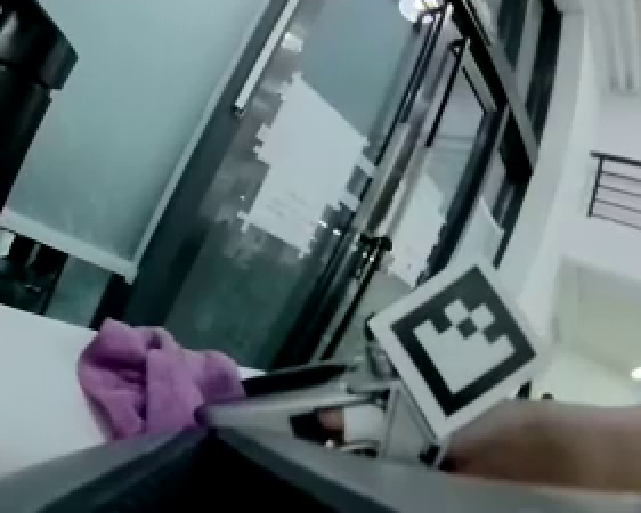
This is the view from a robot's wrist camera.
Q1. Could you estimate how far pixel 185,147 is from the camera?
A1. The camera is 38.6 in from pixel 185,147.

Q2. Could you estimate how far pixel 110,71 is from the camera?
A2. The camera is 30.0 in from pixel 110,71.

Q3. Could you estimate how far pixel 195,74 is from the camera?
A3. The camera is 36.7 in from pixel 195,74.

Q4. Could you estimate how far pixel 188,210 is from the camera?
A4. The camera is 37.4 in from pixel 188,210.

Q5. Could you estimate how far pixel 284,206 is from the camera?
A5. The camera is 50.4 in from pixel 284,206.

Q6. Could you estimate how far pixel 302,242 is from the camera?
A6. The camera is 55.0 in from pixel 302,242.

